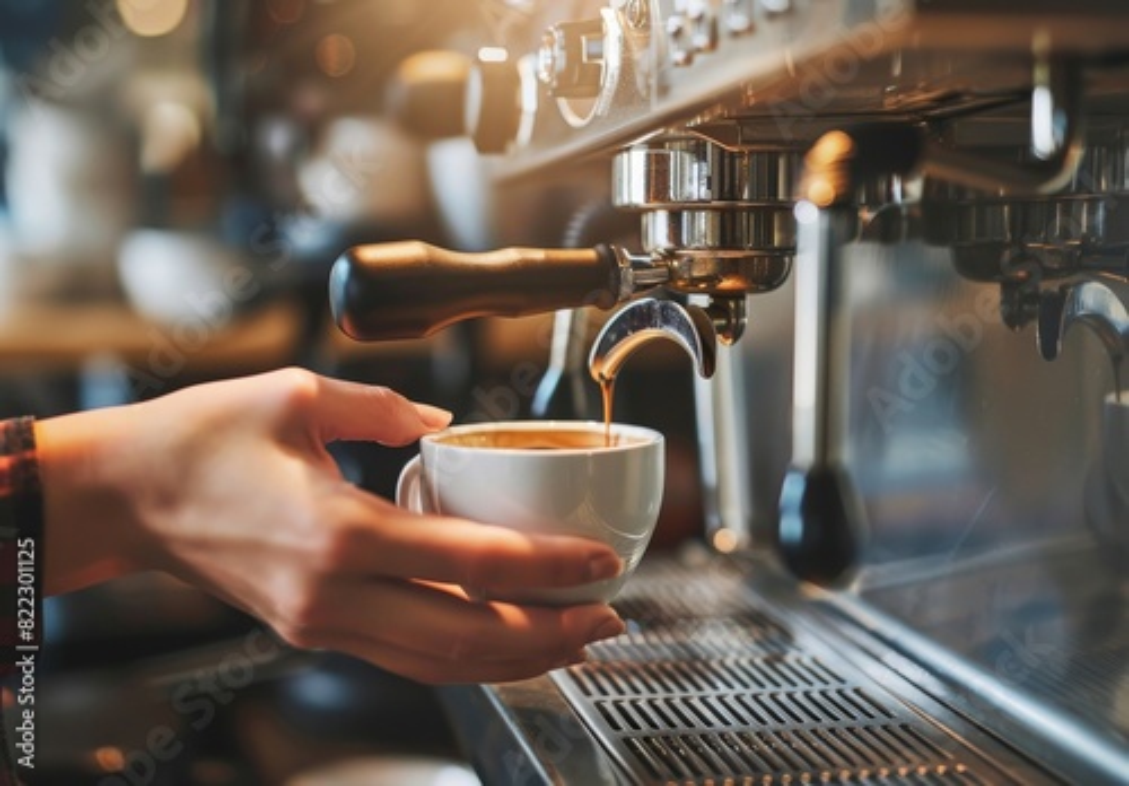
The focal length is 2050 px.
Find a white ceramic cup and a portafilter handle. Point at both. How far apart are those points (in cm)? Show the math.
White ceramic cup: at (545, 488), depth ≈ 69.9 cm
Portafilter handle: at (466, 285), depth ≈ 71.7 cm
Difference in the image plane ≈ 7.6 cm
Depth difference = 71.7 − 69.9 = 1.8 cm
Total distance = √(difference in the image plane² + depth difference²) = √(7.6² + 1.8²) = 7.8 cm
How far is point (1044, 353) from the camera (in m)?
0.784
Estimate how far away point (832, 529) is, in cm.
97.1
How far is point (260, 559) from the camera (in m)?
0.684
